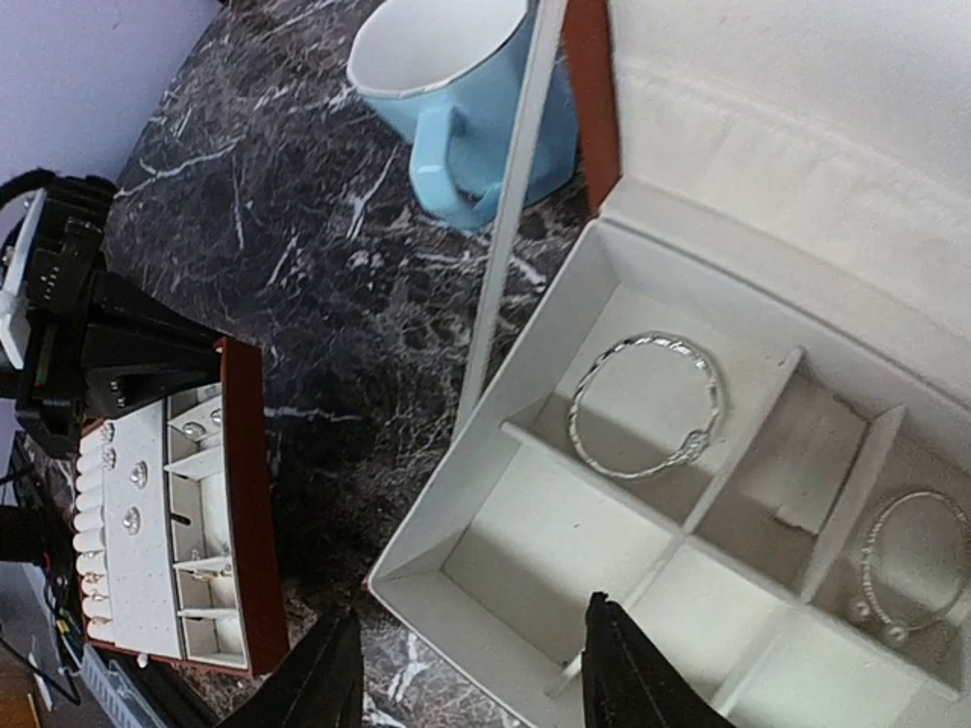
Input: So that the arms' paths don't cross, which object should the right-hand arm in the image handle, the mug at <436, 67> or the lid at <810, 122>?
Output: the lid
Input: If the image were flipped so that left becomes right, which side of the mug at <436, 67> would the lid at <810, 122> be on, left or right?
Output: left
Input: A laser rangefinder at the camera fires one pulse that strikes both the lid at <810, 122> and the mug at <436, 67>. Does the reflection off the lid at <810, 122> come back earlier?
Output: yes
